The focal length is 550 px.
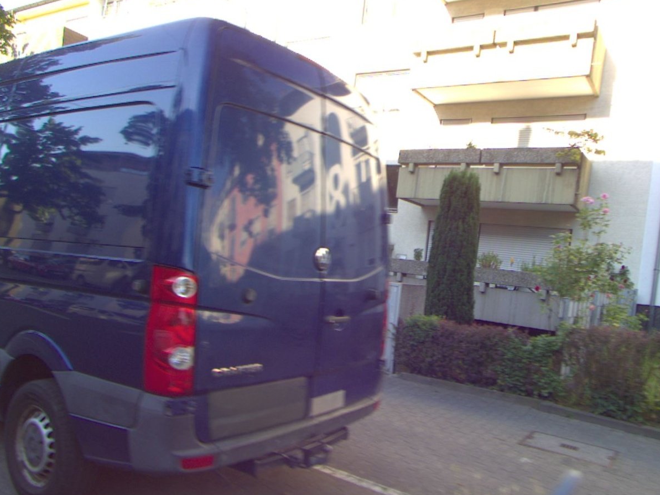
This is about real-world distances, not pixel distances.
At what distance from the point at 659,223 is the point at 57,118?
12.6 metres

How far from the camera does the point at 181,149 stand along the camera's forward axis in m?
2.58

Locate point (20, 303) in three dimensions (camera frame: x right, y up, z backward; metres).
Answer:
(-1.72, -0.31, -3.20)

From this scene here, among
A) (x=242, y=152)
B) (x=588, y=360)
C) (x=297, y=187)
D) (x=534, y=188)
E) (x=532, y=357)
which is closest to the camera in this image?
(x=242, y=152)

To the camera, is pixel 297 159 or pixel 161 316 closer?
pixel 161 316

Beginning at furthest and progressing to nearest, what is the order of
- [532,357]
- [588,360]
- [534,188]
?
[534,188]
[532,357]
[588,360]

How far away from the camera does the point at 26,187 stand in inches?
131

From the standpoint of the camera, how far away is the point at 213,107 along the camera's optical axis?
263 centimetres

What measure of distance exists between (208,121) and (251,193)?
14.8 inches

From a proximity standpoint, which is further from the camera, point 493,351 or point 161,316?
point 493,351

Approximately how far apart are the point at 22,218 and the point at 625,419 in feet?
19.0

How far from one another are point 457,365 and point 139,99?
5.21m

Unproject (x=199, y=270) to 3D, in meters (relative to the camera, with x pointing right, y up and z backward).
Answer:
(-0.59, -0.11, -2.55)

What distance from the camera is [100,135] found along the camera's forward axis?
302 cm

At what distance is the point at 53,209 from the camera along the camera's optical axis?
3.16 meters

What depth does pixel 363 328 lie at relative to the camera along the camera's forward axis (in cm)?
353

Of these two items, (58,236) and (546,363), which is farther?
(546,363)

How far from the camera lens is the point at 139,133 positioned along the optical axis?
9.18 ft

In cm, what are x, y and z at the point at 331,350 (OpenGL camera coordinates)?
(1, -59, -323)

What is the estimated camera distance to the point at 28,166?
3.35 m

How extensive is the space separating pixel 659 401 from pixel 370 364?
4087mm

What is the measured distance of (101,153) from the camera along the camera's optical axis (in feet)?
9.51

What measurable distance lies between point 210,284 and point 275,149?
77 centimetres
